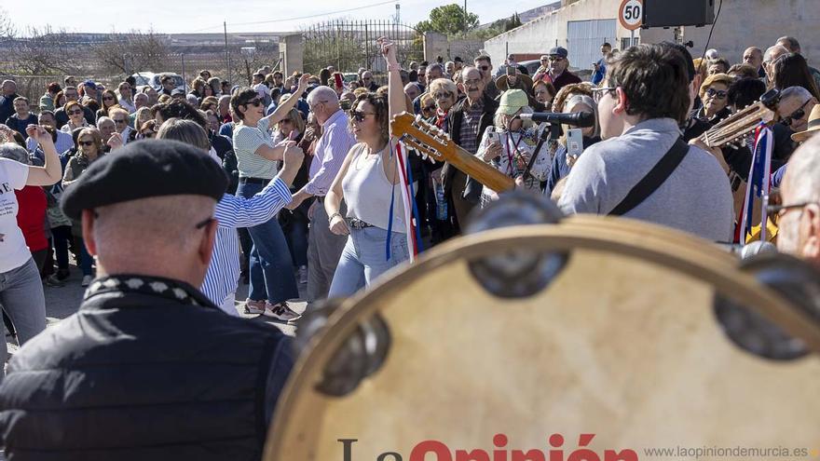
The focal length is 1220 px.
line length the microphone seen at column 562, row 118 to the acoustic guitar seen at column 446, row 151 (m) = 0.50
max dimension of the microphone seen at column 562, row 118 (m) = 0.20
